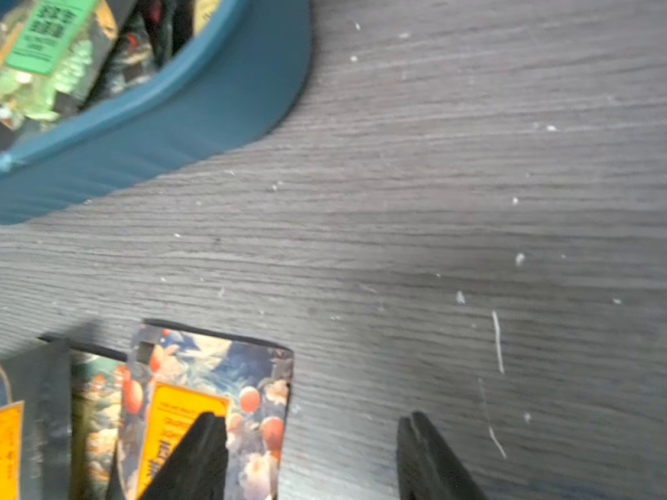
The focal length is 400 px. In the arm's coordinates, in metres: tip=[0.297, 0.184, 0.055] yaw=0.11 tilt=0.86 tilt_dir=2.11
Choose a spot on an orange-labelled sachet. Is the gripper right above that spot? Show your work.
Orange-labelled sachet: pixel (250, 386)
Where the gripper would land: (381, 404)
Offset right in the image ≈ -0.050 m
Offset up in the image ≈ 0.004 m
Image right, in the arm's axes = (cos(yaw), sin(yaw)) = (cos(0.11), sin(0.11)) = (0.994, 0.110)
Image up, in the arm's axes = (-sin(yaw), cos(yaw)) = (-0.110, 0.994)
Move = offset right · image right + offset up · image up = -0.050 · (0.994, 0.110) + 0.004 · (-0.110, 0.994) = (-0.050, -0.002) m
New position = tip + move = (0.297, 0.184) + (-0.050, -0.002) = (0.247, 0.182) m
Length of the move = √((-0.050)² + (-0.002)²) = 0.050 m
Lined up (within 0.02 m)? 0.050 ≥ 0.02, so no
